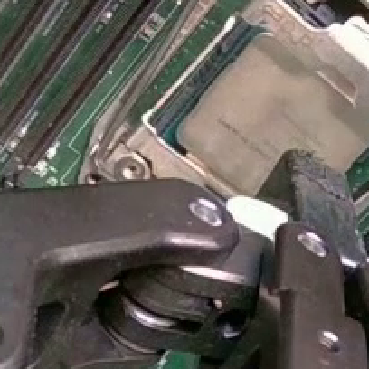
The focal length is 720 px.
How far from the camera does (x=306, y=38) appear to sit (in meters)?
0.172

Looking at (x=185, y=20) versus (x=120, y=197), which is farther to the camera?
(x=185, y=20)

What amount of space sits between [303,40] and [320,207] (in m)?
0.050

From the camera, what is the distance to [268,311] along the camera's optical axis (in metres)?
0.100

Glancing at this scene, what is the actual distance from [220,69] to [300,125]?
0.026 meters

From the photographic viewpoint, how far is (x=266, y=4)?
169 mm

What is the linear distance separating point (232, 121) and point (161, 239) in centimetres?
9.2

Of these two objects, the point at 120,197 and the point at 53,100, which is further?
the point at 53,100

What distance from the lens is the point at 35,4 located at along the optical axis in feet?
0.609

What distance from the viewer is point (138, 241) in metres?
0.101

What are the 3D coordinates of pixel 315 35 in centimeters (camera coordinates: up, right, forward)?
(3.5, 3.1, 17.1)

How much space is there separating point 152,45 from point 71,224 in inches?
4.11

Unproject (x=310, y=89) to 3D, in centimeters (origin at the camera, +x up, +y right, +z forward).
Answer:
(2.4, 3.3, 18.5)

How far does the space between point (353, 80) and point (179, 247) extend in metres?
0.088

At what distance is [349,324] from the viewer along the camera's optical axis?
0.321 ft

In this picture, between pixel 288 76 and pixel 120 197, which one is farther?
pixel 288 76

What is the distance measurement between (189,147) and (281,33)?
41 mm

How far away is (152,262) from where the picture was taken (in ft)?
0.342

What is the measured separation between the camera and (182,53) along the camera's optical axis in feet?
0.629

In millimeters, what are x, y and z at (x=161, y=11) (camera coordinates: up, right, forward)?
(44, -5, 188)

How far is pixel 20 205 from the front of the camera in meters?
0.095
